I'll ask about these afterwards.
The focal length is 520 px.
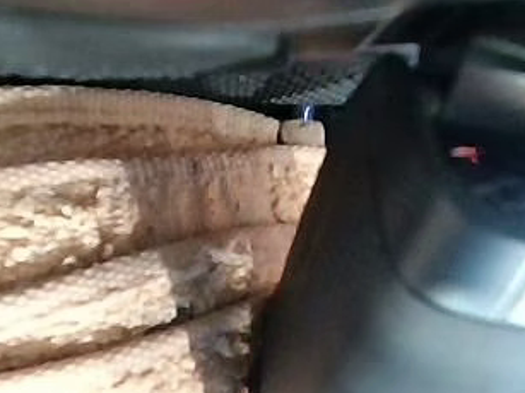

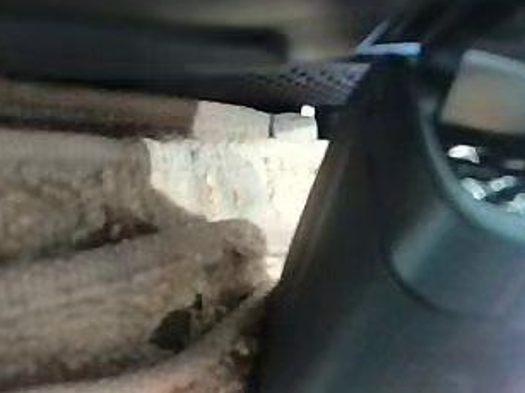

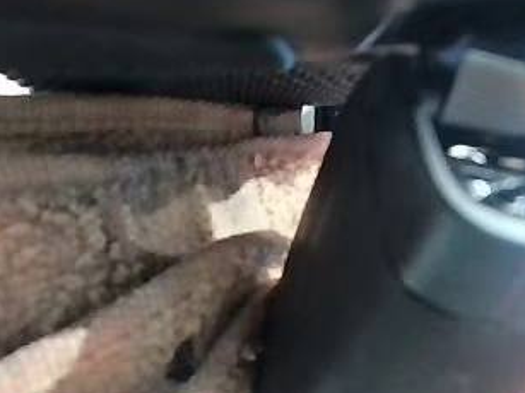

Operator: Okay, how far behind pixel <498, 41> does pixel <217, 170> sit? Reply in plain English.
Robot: Something like 2.4 centimetres.
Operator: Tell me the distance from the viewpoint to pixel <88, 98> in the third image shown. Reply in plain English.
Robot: Estimated at 7.0 centimetres.
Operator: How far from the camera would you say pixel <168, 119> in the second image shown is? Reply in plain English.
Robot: 8.3 centimetres, roughly.
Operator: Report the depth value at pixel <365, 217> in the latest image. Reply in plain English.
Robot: Close to 6.7 centimetres.
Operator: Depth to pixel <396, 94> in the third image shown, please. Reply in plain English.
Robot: Roughly 6.6 centimetres.
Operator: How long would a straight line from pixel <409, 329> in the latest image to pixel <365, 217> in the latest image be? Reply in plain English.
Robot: About 1.5 centimetres apart.
